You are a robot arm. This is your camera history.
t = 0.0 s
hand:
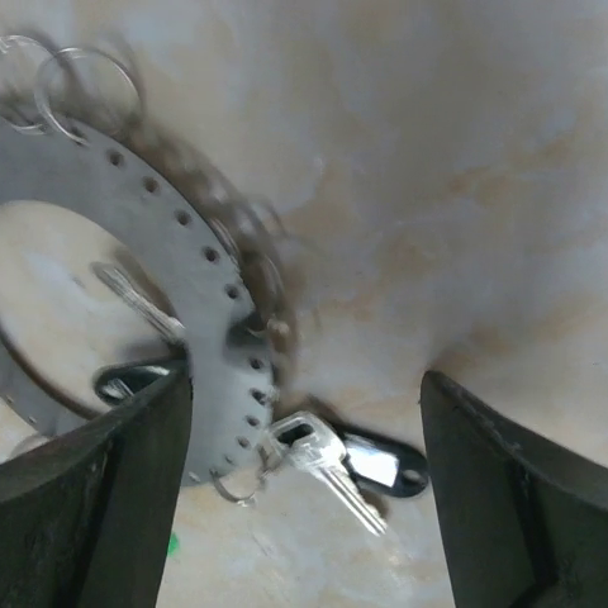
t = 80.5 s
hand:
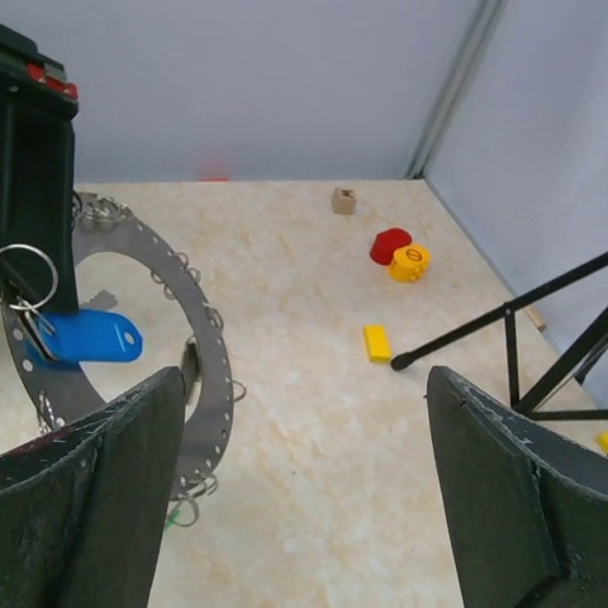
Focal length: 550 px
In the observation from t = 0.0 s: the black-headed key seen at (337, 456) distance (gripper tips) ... 36 millimetres
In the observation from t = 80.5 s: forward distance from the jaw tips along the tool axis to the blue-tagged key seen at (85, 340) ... 42 millimetres
